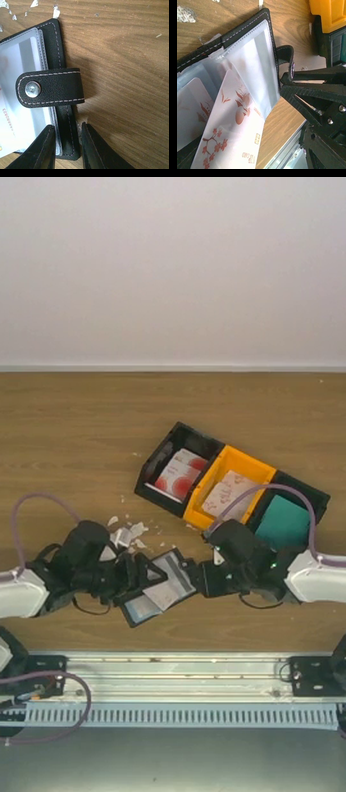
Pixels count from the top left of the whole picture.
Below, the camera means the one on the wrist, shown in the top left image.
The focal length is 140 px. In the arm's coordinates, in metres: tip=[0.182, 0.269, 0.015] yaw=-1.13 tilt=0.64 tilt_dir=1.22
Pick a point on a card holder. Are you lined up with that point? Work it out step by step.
Card holder: at (50, 38)
Spot straight below the gripper: (68, 132)
Offset right in the picture ~ -0.013 m
Offset up in the picture ~ 0.066 m
Picture right, in the arm's axes = (cos(yaw), sin(yaw)) = (cos(-1.13), sin(-1.13)) = (0.427, -0.904)
Picture up, in the arm's axes = (-sin(yaw), cos(yaw)) = (0.904, 0.427)
Move = offset right * picture right + offset up * picture up = -0.013 * (0.427, -0.904) + 0.066 * (0.904, 0.427) = (0.054, 0.040) m
Goal = tip + move = (0.182, 0.269) + (0.054, 0.040) = (0.236, 0.309) m
Distance to move = sqrt(0.054**2 + 0.040**2) = 0.067 m
Lined up (within 0.02 m)? 0.067 >= 0.02, so no
